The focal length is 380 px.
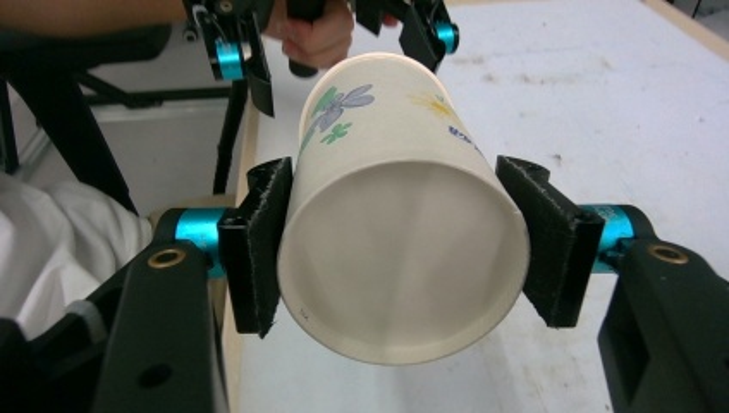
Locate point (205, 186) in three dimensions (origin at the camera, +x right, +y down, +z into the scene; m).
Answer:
(-0.504, -0.061, 1.184)

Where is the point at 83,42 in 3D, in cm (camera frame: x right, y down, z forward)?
(-24.5, -14.3, 32.3)

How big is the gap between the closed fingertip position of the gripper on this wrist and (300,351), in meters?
0.143

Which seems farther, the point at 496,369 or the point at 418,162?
the point at 496,369

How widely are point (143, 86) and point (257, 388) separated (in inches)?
64.13

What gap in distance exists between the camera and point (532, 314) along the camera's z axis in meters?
0.232

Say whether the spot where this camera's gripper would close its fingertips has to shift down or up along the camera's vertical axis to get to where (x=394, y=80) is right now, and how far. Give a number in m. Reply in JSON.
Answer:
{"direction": "up", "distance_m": 0.042}

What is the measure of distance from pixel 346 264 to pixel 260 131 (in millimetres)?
300

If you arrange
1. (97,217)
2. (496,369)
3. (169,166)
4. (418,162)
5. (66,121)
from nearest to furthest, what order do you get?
(418,162) → (496,369) → (97,217) → (66,121) → (169,166)

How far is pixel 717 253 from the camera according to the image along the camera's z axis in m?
0.255

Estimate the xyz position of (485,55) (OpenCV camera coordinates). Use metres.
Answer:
(0.139, -0.172, 0.426)

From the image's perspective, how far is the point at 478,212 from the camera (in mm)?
74

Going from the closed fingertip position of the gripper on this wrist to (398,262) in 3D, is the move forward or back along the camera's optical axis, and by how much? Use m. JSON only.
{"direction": "back", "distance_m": 0.034}

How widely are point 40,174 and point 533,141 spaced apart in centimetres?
156.4

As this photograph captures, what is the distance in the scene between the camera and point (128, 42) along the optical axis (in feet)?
1.039

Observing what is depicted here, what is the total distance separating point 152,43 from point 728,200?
1.574 feet

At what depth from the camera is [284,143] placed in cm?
34.1

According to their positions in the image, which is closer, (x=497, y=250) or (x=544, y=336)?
(x=497, y=250)

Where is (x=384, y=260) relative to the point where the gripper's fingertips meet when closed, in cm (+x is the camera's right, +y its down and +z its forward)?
(-0.5, 0.5, -3.4)

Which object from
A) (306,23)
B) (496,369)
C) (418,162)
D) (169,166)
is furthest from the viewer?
(169,166)

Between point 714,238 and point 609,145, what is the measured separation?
104mm

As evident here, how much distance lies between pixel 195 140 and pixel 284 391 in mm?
1300

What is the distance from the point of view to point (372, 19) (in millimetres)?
210

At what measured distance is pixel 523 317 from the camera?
23.1 cm

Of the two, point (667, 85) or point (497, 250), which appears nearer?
point (497, 250)

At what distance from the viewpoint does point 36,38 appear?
324 mm

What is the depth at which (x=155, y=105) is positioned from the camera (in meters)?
1.454
